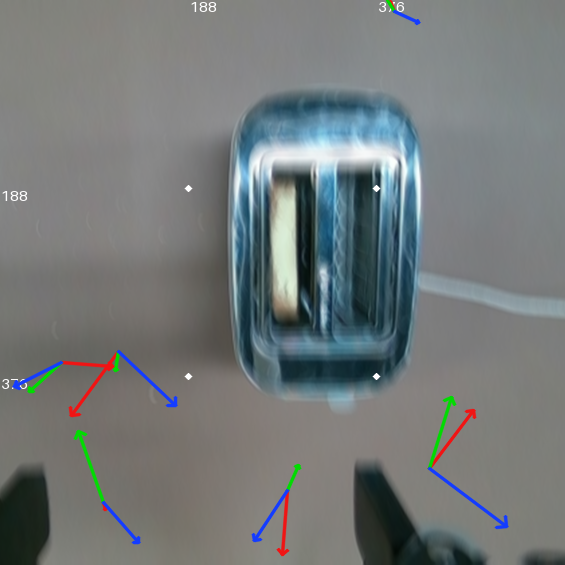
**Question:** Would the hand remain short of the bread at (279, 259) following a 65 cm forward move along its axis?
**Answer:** No.

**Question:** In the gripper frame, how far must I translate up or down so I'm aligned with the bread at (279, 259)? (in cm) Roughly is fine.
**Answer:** 5 cm up.

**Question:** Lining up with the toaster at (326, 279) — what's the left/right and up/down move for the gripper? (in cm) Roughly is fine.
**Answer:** 9 cm right / 4 cm up.

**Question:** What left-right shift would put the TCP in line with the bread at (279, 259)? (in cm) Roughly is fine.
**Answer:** 5 cm right.

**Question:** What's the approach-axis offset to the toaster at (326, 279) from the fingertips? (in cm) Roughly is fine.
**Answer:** 27 cm.

